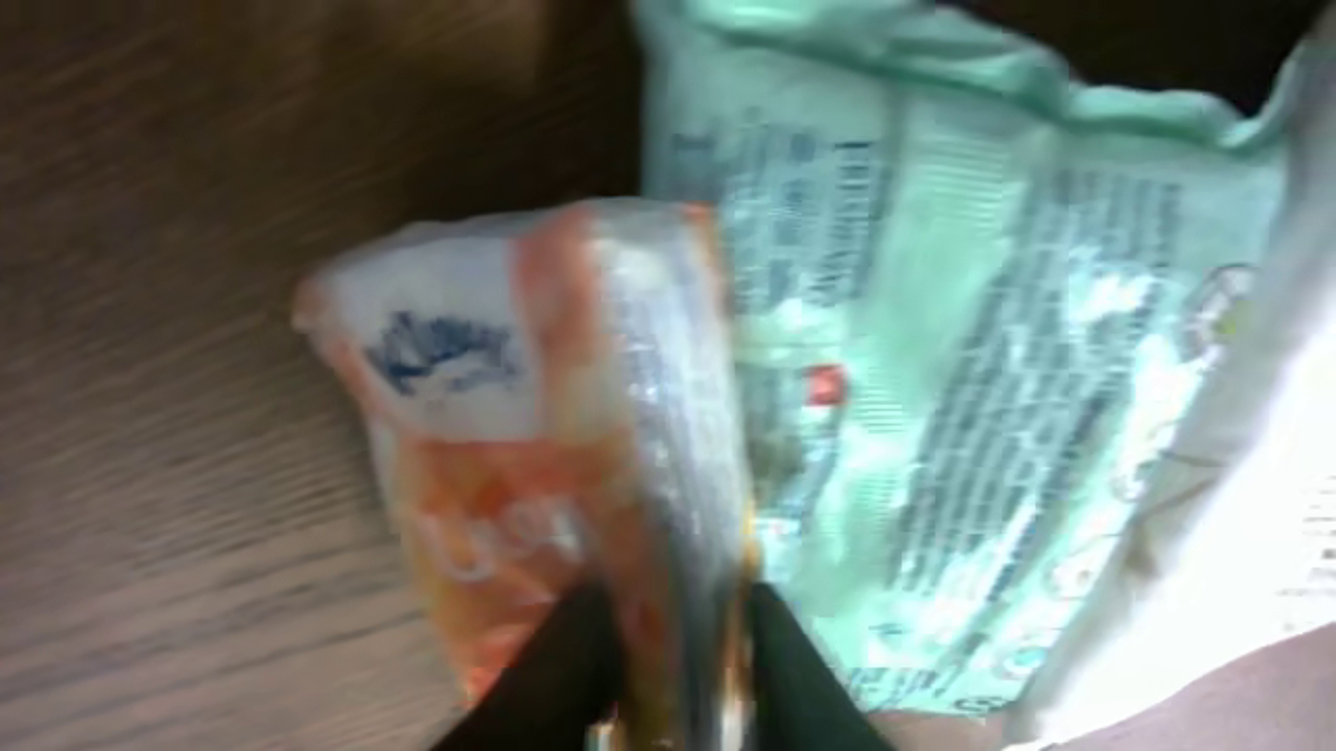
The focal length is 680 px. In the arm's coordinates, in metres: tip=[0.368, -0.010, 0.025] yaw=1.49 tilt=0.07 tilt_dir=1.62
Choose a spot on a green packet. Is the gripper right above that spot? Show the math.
Green packet: at (994, 220)
Spot straight below the gripper: (660, 622)
Gap right in the picture: about 0.042 m
Gap up in the picture: about 0.054 m
Picture right, in the arm's axes = (cos(yaw), sin(yaw)) = (cos(1.49), sin(1.49)) = (0.081, 0.997)
Picture up, in the arm's axes = (-sin(yaw), cos(yaw)) = (-0.997, 0.081)
Move = gap right * picture right + gap up * picture up = 0.042 * (0.081, 0.997) + 0.054 * (-0.997, 0.081) = (-0.050, 0.046) m
Goal = tip + move = (0.368, -0.010) + (-0.050, 0.046) = (0.318, 0.036) m
Distance to move = sqrt((-0.050)^2 + 0.046^2) = 0.068 m
Lined up (within 0.02 m)? 0.068 >= 0.02, so no
